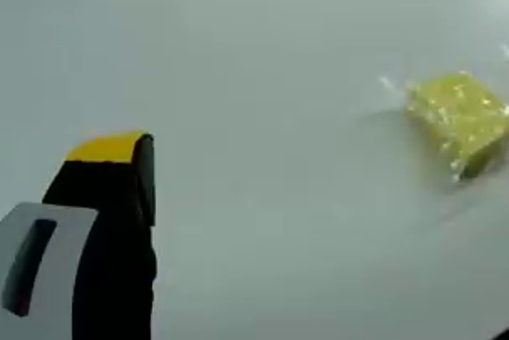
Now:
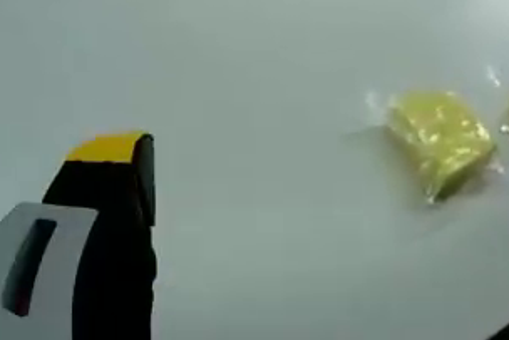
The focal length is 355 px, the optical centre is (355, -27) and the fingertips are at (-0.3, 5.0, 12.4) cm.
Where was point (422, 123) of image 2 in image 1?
[442, 102]
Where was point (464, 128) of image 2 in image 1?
[485, 106]
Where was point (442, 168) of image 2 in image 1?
[464, 148]
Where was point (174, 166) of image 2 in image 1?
[182, 163]
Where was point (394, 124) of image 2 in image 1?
[413, 105]
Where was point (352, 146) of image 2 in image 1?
[368, 131]
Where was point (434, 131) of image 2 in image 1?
[455, 110]
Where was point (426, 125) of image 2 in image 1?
[446, 105]
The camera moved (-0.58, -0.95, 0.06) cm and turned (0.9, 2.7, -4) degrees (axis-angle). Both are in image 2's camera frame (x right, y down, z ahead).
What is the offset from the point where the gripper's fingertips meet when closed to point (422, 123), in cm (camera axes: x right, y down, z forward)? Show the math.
In image 1: (442, 102)
Lens distortion: too large to triangulate
Depth ≈ 29.0 cm
Right of the camera ≈ 5.9 cm
Down from the camera ≈ 13.2 cm
From the fingertips = (right, down, depth) - fingertips = (5.9, 13.2, 29.0) - (-0.3, 5.0, 12.4) = (6.2, 8.2, 16.6) cm
If I closed now, would that point be between the fingertips? no
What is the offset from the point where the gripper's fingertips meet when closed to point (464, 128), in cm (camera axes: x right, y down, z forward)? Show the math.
In image 1: (485, 106)
Lens distortion: too large to triangulate
Depth ≈ 29.5 cm
Right of the camera ≈ 10.1 cm
Down from the camera ≈ 14.3 cm
From the fingertips = (right, down, depth) - fingertips = (10.1, 14.3, 29.5) - (-0.3, 5.0, 12.4) = (10.4, 9.3, 17.1) cm
If I closed now, would that point be between the fingertips? no
